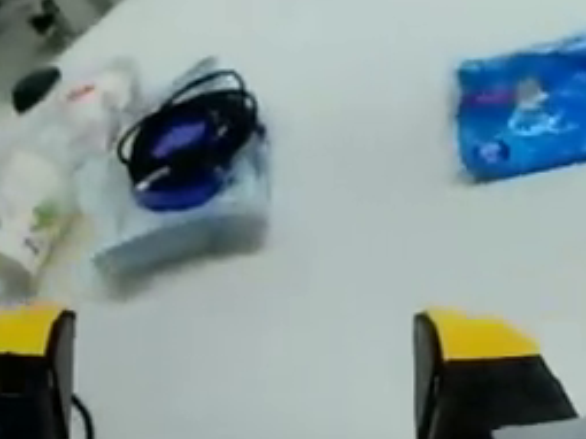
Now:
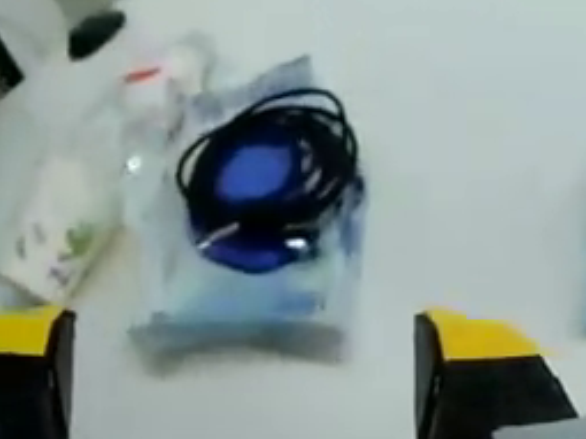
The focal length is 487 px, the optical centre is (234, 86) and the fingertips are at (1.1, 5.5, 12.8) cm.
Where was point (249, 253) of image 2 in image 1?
[183, 194]
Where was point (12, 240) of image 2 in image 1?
out of view
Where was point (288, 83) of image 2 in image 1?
[199, 74]
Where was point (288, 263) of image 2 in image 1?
[213, 194]
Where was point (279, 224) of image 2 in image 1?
[201, 164]
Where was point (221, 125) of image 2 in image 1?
[150, 114]
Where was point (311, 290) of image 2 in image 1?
[232, 203]
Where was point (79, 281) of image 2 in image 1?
[49, 250]
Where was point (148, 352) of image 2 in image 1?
[111, 276]
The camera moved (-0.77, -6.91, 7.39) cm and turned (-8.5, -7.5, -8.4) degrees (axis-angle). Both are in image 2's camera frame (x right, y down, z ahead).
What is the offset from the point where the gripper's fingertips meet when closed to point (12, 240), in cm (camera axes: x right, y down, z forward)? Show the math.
In image 1: out of view, so can't triangulate
Estimated depth ≈ 25.6 cm
Right of the camera ≈ -13.1 cm
Down from the camera ≈ 9.1 cm
Offset = (right, down, depth) − fingertips = (-13.1, 9.1, 25.6) − (1.1, 5.5, 12.8) = (-14.2, 3.6, 12.8) cm
Between the fingers? no
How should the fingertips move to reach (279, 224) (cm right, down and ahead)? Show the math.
In image 1: (201, 164)
Lens distortion: small
With the camera's turn undone = (201, 164) rotated by (8.5, 7.5, 8.4) degrees = (259, 90)
Disparity in y = 90 − 224 = -134 px
Pixels from centre = 90 − 86 = 4 px
Depth = (focal length × move down − pixels from centre × move ahead) / disparity = (487 × (-6.91) − 4 × 7.39) / (-134) = (-3365.17 − 29.56) / (-134) = -3394.73 / (-134) = 25.3 cm
Right of the camera ≈ 2.4 cm
Down from the camera ≈ 7.4 cm
Offset = (right, down, depth) − fingertips = (2.4, 7.4, 25.3) − (1.1, 5.5, 12.8) = (1.3, 1.9, 12.5) cm
Between the fingers? no
